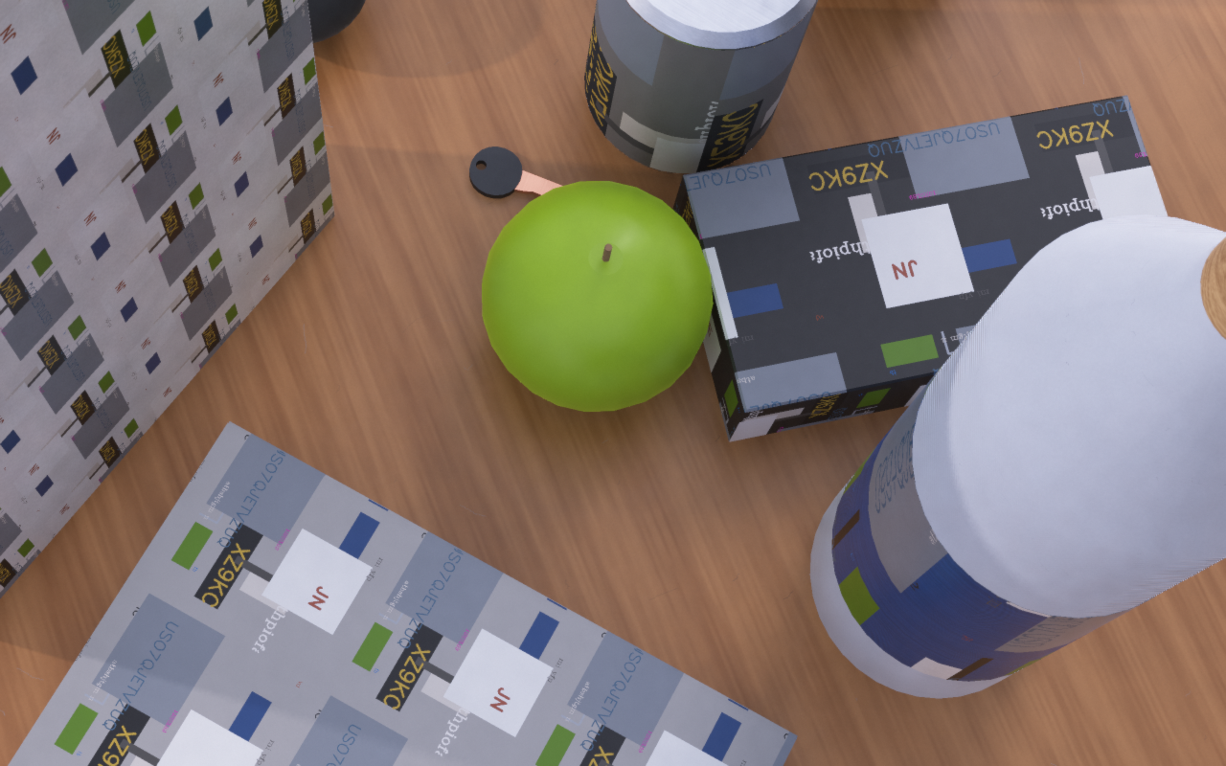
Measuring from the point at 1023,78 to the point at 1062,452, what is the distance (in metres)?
0.338

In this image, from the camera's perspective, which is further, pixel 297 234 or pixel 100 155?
pixel 297 234

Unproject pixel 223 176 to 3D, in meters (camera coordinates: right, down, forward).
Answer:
(-0.119, -0.063, 0.590)

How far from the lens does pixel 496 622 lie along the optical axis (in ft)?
2.122

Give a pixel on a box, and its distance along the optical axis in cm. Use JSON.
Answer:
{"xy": [891, 253], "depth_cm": 68.7}

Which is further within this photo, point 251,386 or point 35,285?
point 251,386

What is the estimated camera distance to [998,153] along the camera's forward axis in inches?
27.68

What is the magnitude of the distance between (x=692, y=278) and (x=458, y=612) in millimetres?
137

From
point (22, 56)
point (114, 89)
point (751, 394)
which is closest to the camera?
point (22, 56)

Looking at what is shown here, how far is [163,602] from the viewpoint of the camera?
25.16 inches

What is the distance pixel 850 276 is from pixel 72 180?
11.42 inches

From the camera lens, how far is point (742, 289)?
67.8cm

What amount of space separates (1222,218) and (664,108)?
23.0cm

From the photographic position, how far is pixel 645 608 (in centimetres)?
68.1

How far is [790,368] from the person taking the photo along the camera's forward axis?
0.671m

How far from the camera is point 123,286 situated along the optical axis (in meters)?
0.576

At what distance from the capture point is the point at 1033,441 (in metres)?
0.458

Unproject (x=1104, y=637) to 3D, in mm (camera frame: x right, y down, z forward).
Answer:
(176, 91, 693)
